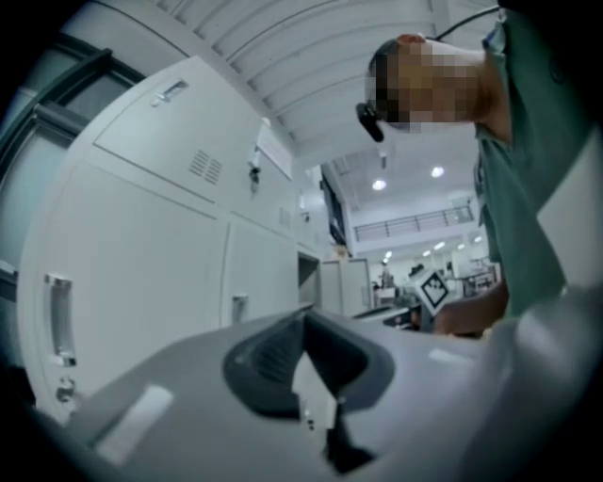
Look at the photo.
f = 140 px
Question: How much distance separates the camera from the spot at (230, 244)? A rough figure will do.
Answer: 28 cm

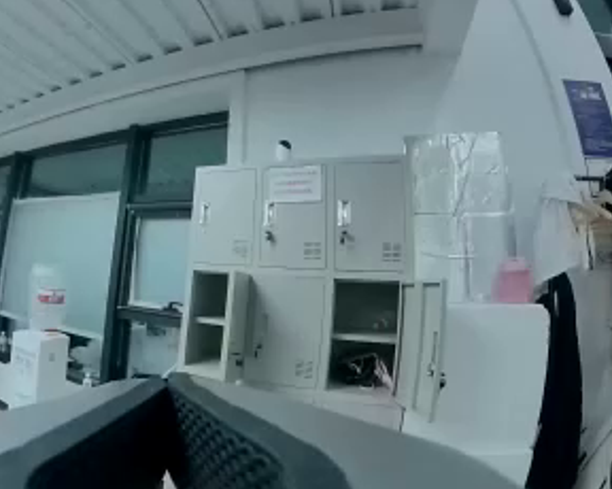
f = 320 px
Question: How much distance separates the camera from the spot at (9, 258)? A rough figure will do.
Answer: 229 cm

